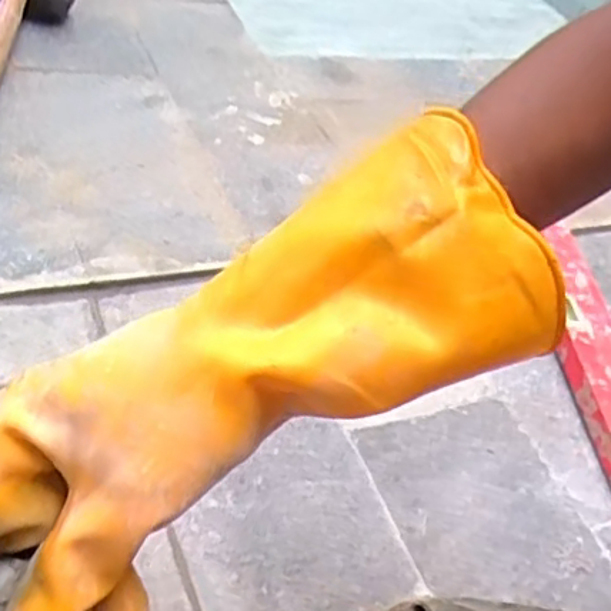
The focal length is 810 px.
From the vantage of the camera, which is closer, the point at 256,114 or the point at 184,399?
the point at 184,399

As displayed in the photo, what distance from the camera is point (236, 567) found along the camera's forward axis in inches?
20.21

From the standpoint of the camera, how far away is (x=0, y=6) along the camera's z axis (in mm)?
759

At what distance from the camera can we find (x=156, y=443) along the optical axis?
10.19 inches

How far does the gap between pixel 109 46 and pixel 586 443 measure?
0.60 m

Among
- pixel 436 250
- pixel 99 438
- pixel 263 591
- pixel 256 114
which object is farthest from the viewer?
pixel 256 114

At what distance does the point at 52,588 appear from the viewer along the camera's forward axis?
25.5 centimetres

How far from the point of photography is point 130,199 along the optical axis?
2.277ft

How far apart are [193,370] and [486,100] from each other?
16.4 centimetres

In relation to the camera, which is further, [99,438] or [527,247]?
[527,247]

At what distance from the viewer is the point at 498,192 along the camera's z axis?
0.30 meters

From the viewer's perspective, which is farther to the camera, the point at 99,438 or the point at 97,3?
the point at 97,3

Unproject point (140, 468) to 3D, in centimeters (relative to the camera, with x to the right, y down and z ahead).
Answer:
(-5.2, 5.1, 25.7)

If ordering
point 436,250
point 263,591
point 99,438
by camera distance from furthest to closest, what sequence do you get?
point 263,591 > point 436,250 > point 99,438

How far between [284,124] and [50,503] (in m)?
0.63

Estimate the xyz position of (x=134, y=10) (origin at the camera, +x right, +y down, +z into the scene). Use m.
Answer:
(-0.189, -0.327, 0.893)

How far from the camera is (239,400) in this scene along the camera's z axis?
0.27 m

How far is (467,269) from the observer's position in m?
0.28

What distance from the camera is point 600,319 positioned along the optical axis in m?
0.74

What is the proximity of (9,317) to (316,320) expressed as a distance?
373 millimetres

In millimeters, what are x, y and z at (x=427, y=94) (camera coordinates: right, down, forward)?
(148, -255, 965)

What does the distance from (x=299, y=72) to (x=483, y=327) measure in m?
0.69

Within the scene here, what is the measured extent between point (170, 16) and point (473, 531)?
655mm
